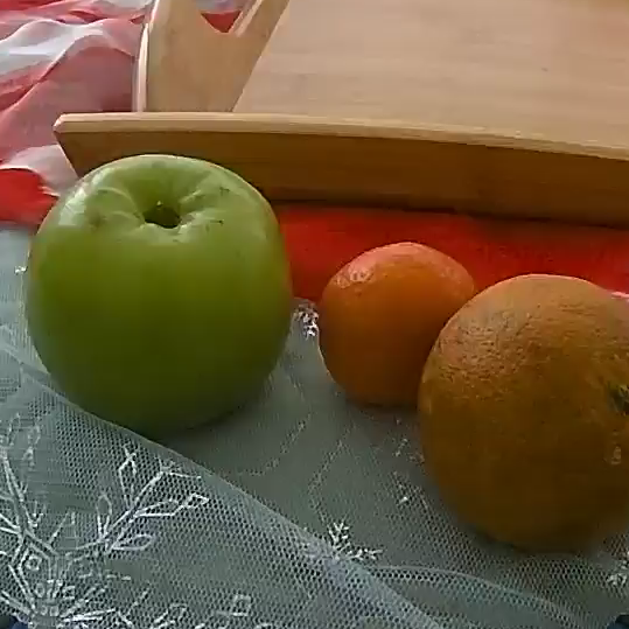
**Would someone who claims the green apple lies right of the image centre be mistaken?**
yes

**Going by the picture, should the green apple be shifted left or right to make it more off-centre?**
left

